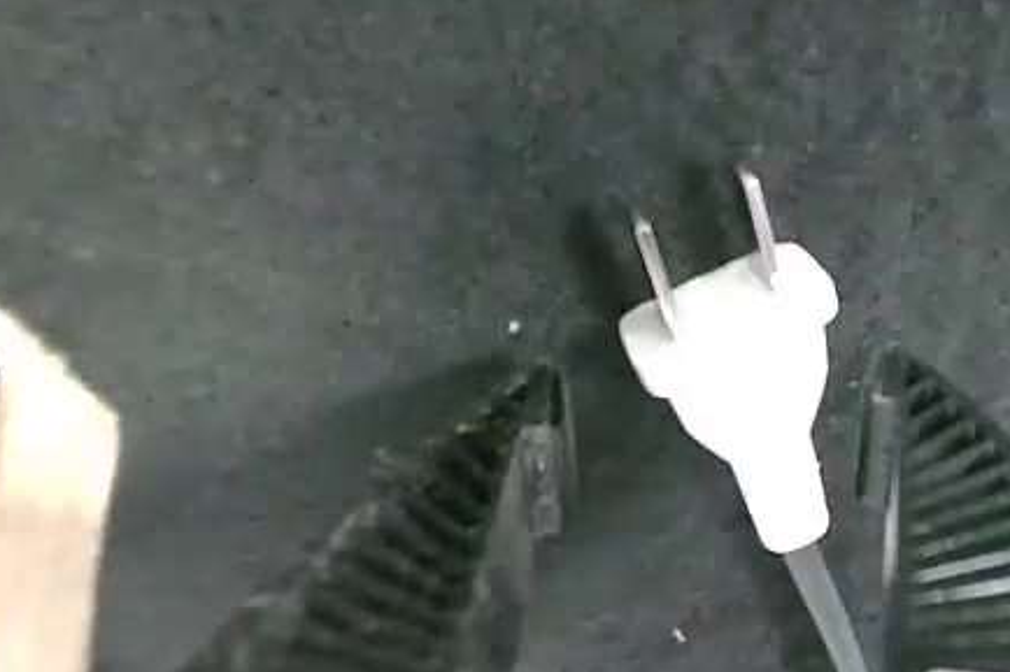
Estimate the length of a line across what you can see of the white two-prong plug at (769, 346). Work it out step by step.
Physical size ≈ 2.2 cm
Opposite edges: (678, 416), (836, 297)
Apparent size = √((836 − 678)² + (416 − 297)²) = 198 px
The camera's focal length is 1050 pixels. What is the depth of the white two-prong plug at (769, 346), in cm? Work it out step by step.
Distance from the camera = focal length × physical size / apparent size = 1050 × 2.2 / 198 = 11.7 cm
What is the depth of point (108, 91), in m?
0.10
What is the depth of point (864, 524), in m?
0.14
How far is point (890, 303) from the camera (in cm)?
13.0
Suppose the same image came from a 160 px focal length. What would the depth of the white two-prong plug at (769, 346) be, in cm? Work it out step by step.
Distance from the camera = focal length × physical size / apparent size = 160 × 2.2 / 198 = 1.8 cm
